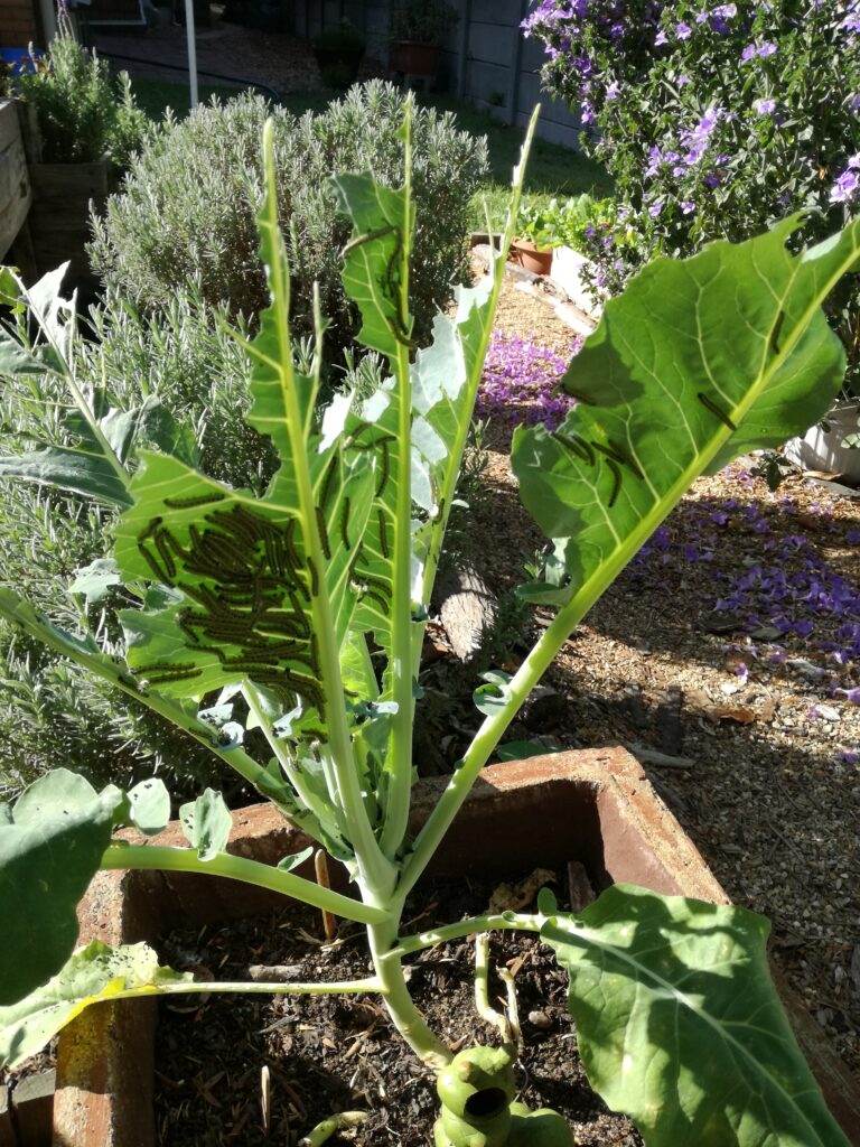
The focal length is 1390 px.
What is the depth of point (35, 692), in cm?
183.5
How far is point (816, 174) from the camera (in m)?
2.524
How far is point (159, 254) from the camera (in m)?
2.724
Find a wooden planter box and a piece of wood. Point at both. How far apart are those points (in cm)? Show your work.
Wooden planter box: pixel (66, 217), depth ~ 346.9 cm
Piece of wood: pixel (466, 611), depth ~ 215.8 cm
Difference across the image ~ 134.7 cm
Depth difference = 346.9 - 215.8 = 131.1 cm
Straight-line distance = sqrt(difference across the image**2 + depth difference**2) = sqrt(134.7**2 + 131.1**2) = 188.0 cm
